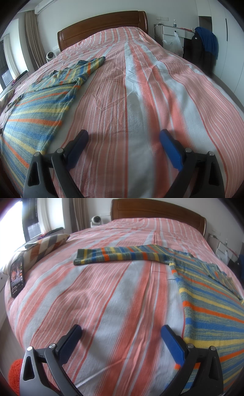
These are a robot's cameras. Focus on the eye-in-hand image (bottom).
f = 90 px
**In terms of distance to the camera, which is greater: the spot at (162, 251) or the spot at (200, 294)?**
spot at (162, 251)

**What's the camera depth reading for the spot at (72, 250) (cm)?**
26.6

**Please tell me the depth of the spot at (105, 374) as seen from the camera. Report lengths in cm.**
6.8

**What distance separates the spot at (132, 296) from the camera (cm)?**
12.9

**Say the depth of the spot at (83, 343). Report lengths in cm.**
8.9

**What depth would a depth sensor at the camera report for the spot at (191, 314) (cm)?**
10.1

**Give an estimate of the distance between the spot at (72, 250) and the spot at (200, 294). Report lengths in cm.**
38.5

